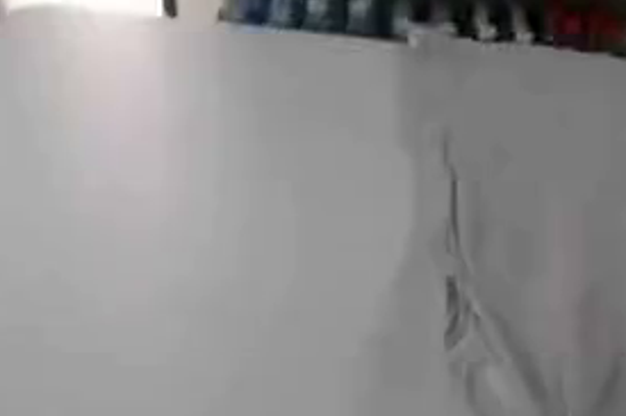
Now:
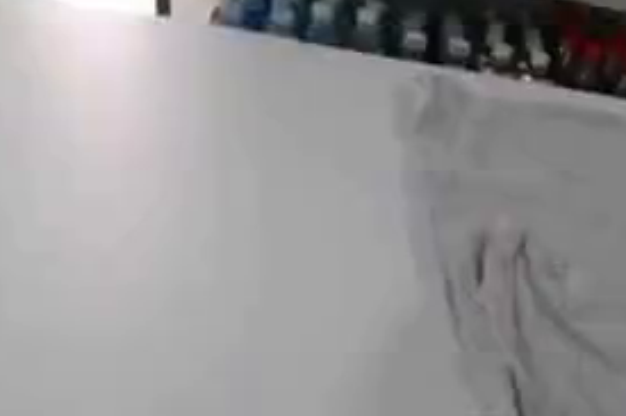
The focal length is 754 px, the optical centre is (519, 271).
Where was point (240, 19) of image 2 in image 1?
[243, 17]
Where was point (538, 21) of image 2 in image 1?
[521, 0]
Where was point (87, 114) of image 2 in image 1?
[96, 98]
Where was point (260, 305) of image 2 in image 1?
[229, 226]
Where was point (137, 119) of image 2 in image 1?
[136, 99]
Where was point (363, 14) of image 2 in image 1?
[355, 5]
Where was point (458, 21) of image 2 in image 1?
[445, 5]
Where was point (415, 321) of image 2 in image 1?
[349, 233]
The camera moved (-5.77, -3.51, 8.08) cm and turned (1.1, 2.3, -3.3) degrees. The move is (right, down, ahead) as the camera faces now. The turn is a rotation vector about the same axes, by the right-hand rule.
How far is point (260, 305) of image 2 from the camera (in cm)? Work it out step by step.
Match in image 1: (229, 226)
Lens distortion: small
Corrected for the turn = (229, 226) rotated by (-1.1, -2.3, 3.3) degrees = (197, 222)
Disparity in y = 222 − 305 = -83 px
Pixels from centre = 222 − 271 = -49 px
Depth = (focal length × move down − pixels from centre × move ahead) / disparity = (754 × (-3.51) − (-49) × 8.08) / (-83) = (-2646.54 − (-395.92)) / (-83) = -2250.62 / (-83) = 27.1 cm
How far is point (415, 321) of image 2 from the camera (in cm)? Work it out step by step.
Match in image 1: (349, 233)
Lens distortion: small
Corrected for the turn = (349, 233) rotated by (-1.1, -2.3, 3.3) degrees = (319, 237)
Disparity in x = 319 − 415 = -96 px
Pixels from centre = 319 − 519 = -200 px
Depth = (focal length × move right − pixels from centre × move ahead) / disparity = (754 × (-5.77) − (-200) × 8.08) / (-96) = (-4350.58 − (-1616)) / (-96) = -2734.58 / (-96) = 28.5 cm
